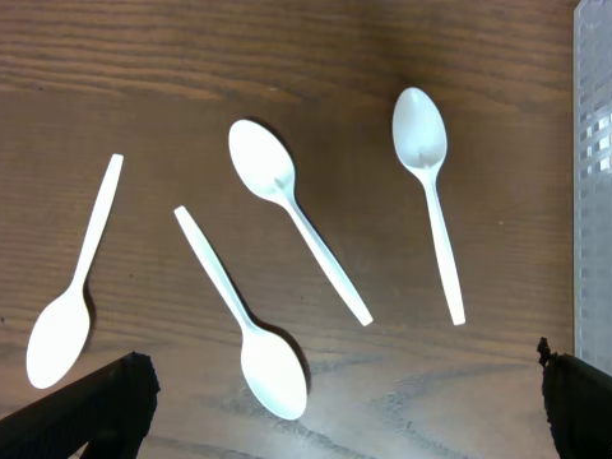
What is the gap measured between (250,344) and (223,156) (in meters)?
0.14

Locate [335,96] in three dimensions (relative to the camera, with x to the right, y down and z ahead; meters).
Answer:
(0.023, -0.100, 0.310)

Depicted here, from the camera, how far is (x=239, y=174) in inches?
12.28

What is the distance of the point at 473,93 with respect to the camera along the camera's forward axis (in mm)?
298

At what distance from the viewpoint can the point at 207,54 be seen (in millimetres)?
325

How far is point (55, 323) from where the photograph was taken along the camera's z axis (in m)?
0.31

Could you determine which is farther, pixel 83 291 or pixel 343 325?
pixel 83 291

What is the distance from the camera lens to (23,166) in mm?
332

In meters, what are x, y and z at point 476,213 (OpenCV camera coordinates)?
(0.123, -0.012, 0.289)

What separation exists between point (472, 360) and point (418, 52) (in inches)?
9.01

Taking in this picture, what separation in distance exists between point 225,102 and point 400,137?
0.442 ft

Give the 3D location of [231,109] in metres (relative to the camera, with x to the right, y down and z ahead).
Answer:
(-0.055, -0.091, 0.318)

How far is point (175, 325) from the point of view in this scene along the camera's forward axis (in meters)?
0.31

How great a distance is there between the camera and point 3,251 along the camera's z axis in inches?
12.87

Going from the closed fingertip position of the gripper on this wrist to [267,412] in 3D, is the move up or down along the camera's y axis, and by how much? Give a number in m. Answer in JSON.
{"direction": "down", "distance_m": 0.094}

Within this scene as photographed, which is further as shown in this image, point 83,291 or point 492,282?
point 83,291

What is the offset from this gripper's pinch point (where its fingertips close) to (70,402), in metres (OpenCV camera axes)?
(-0.048, -0.005, -0.022)

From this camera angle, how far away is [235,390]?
29.7 cm

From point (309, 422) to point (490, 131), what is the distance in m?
0.25

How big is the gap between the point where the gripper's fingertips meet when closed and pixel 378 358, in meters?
0.20

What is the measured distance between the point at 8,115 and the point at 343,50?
26.2 cm

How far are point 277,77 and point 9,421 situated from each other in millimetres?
289

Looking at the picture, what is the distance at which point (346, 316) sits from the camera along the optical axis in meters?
0.29

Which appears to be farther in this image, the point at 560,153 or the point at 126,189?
the point at 126,189

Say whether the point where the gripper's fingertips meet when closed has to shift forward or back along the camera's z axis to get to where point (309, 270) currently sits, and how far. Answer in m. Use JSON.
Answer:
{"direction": "forward", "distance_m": 0.204}

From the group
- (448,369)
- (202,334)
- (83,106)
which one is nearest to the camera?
(448,369)

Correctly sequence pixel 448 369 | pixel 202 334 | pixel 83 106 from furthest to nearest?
pixel 83 106, pixel 202 334, pixel 448 369
